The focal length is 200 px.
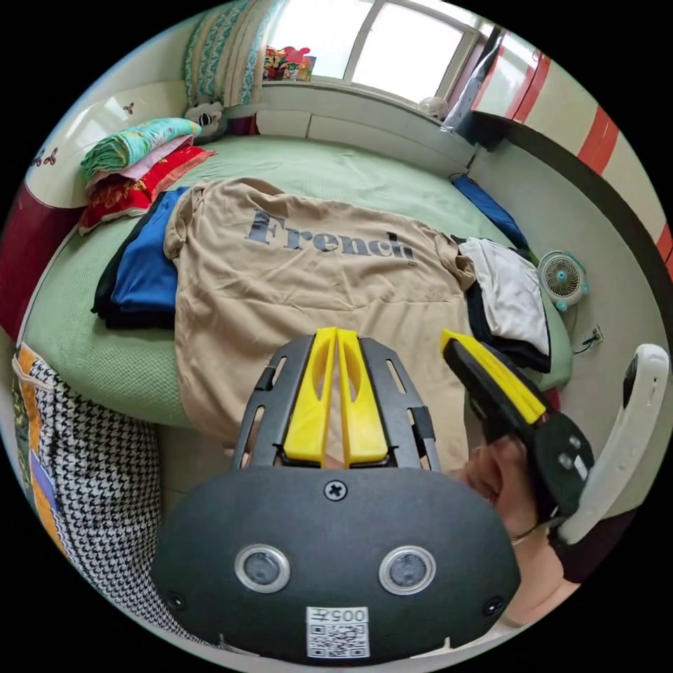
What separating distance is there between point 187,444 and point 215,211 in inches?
27.16

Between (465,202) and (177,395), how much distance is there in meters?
1.507

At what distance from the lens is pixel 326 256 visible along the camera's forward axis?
35.8cm

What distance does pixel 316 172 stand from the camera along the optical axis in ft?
1.872

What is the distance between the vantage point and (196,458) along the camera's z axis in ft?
1.583

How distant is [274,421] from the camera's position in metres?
0.070

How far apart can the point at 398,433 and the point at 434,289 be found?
39.5 cm

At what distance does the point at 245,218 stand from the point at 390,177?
82.9 centimetres

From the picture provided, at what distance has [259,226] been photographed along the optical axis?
12.47 inches

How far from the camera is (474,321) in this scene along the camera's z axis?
356 mm

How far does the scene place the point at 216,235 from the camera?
26.7 centimetres

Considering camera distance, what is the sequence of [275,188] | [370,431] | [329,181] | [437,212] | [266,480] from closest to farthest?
[266,480] → [370,431] → [275,188] → [329,181] → [437,212]

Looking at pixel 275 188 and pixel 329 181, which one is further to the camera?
pixel 329 181

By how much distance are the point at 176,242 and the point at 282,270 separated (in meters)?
0.187

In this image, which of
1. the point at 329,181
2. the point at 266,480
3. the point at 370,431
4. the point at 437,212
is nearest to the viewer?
the point at 266,480

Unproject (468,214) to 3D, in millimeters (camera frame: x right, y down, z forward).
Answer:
(668, -642, 747)

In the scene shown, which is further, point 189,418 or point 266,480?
point 189,418

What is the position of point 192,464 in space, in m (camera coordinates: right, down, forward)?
(-0.489, 0.415, 0.470)

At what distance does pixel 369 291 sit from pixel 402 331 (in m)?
0.093

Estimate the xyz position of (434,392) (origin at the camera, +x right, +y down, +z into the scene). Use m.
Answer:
(0.155, 0.082, 0.287)

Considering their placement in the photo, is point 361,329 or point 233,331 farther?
point 361,329

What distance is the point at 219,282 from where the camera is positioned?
25.1cm

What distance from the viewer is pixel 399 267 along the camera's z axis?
390mm
